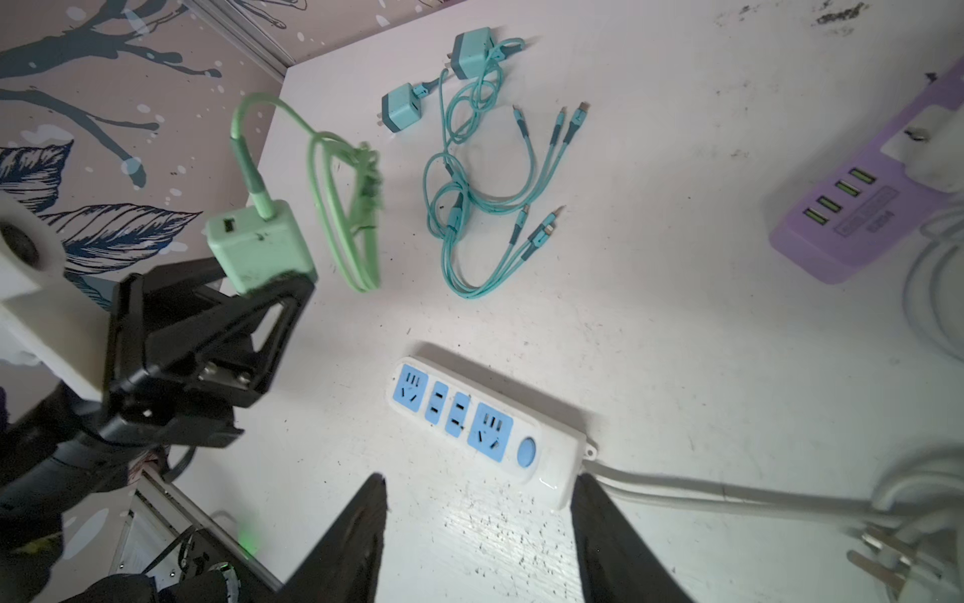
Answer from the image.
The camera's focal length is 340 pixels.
If the gripper's shell got scuffed by the purple USB socket block at pixel (838, 229), which side, right or left in the camera's view, would the scuff most likely be on?
Answer:
Right.
Trading the positions of the white power strip and the purple USB socket block at pixel (838, 229), which of them, the white power strip or the purple USB socket block at pixel (838, 229), moves to the left?
Answer:
The purple USB socket block.
